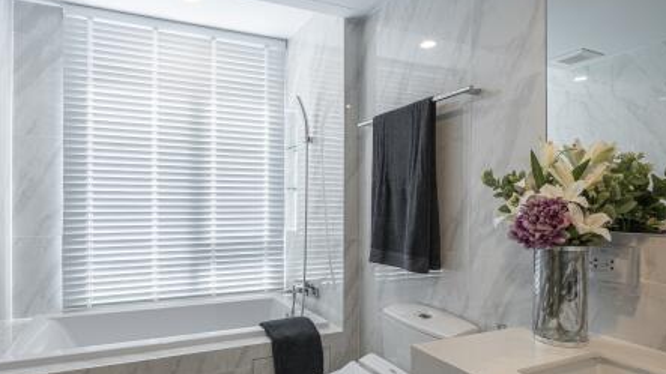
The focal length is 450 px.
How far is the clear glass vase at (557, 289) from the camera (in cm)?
113.8
